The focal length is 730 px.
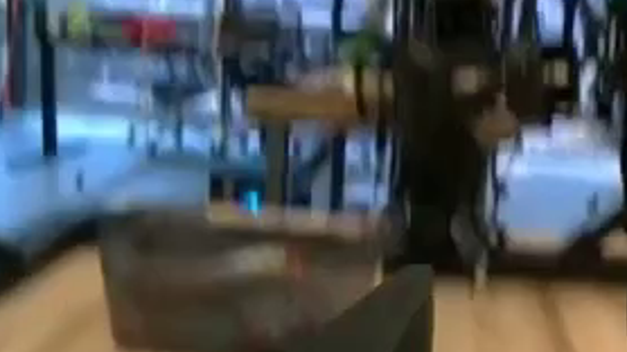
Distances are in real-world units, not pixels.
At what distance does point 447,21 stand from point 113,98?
412.0 cm

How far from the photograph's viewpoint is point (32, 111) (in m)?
4.827

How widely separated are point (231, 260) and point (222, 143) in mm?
3608

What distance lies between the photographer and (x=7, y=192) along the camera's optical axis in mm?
3833

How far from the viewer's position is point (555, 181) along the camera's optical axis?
3.855 metres

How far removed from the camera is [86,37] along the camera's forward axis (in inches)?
177.37

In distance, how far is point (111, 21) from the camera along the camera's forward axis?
4469 mm

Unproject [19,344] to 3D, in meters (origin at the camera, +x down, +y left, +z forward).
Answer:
(0.126, 0.214, 0.602)

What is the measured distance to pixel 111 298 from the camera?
1.924 ft

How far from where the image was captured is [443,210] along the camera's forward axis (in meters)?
0.753

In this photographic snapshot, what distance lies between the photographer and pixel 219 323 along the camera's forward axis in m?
0.566

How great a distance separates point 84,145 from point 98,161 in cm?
28.1

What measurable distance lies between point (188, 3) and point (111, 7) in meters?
0.426

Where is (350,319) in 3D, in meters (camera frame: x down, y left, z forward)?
(0.017, -0.005, 0.085)

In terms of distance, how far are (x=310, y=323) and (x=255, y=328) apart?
41 millimetres

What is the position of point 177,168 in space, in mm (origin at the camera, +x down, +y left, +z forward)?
(-44, 711, 4236)

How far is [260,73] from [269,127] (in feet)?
6.952

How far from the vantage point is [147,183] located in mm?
3969
